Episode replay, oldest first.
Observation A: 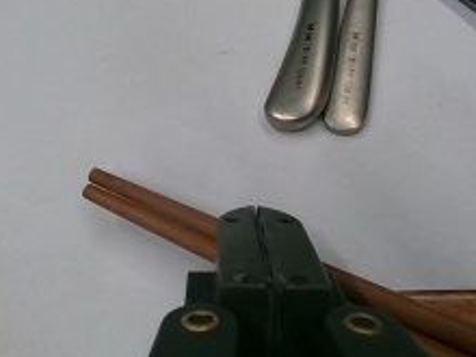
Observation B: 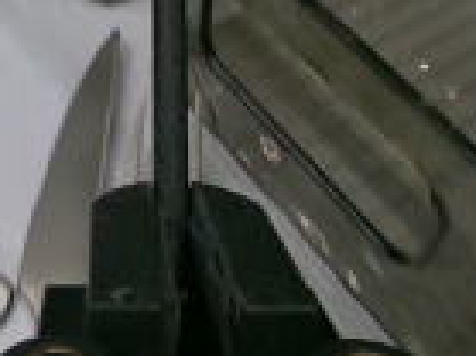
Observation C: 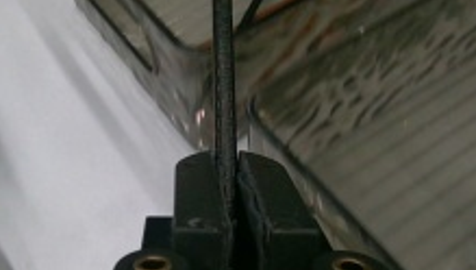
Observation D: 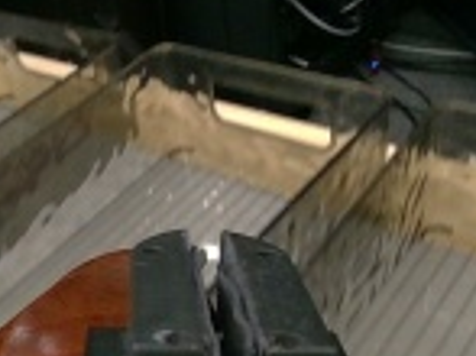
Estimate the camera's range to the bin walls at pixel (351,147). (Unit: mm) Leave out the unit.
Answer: 338
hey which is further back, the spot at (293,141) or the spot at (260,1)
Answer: spot at (260,1)
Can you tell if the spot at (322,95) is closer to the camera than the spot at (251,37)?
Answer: yes
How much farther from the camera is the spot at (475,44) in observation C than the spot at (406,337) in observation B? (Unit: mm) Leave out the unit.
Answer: 67
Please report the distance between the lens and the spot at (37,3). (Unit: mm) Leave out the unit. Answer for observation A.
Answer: 195
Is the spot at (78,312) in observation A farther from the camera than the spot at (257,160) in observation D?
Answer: no
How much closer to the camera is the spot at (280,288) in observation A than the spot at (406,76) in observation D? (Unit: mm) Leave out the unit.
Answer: 1672
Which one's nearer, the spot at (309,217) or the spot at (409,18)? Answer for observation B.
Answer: spot at (309,217)
